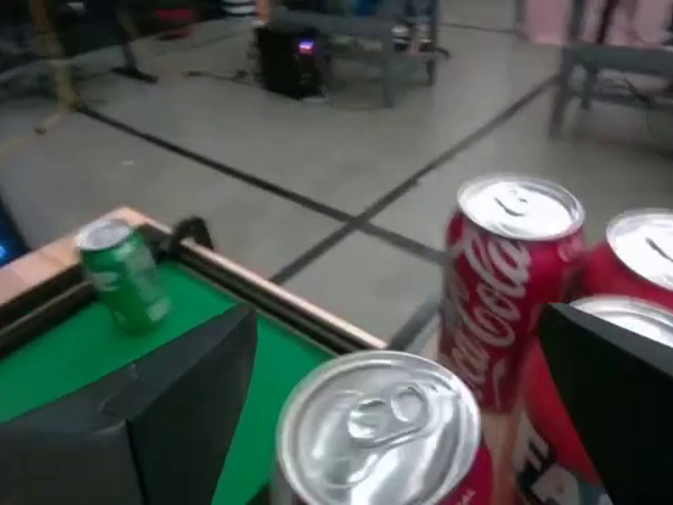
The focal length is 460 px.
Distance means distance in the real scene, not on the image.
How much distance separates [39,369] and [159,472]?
1.785ft

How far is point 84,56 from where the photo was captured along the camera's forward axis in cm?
459.9

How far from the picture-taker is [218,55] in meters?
4.387

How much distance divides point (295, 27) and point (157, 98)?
4.164ft

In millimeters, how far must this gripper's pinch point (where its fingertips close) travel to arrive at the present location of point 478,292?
110

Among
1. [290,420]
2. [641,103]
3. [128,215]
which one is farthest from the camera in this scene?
[641,103]

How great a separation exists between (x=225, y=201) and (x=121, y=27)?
2776 mm

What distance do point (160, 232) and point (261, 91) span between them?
3.207 metres

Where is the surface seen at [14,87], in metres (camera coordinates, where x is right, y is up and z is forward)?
(-2.747, 1.412, 4.040)

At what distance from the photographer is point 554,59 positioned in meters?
3.619

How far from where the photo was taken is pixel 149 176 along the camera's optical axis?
8.669ft

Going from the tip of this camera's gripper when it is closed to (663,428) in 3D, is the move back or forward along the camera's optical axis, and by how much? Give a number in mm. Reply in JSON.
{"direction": "back", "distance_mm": 41}

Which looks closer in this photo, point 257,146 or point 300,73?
point 257,146

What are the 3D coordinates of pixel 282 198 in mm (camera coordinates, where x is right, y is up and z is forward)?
(-267, 274, 2332)

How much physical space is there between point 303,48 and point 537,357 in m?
3.371

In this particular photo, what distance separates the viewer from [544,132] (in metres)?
2.641

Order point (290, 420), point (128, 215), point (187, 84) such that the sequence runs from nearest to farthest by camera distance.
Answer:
point (290, 420) < point (128, 215) < point (187, 84)

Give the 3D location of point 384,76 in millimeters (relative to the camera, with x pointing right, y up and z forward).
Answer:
(341, 1219, 3125)

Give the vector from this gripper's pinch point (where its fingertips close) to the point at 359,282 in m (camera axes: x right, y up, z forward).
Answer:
(0.077, -0.100, 1.683)

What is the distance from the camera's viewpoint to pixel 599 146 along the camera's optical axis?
2439 millimetres

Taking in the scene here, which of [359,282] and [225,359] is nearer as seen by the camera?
[225,359]

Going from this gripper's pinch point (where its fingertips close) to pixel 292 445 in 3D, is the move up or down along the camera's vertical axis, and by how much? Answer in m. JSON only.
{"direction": "down", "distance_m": 0.035}

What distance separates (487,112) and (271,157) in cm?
144.1

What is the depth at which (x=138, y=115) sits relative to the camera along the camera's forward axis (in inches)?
133.77

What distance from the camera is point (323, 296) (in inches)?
68.82

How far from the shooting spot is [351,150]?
268.1 centimetres

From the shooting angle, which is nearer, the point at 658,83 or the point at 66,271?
the point at 66,271
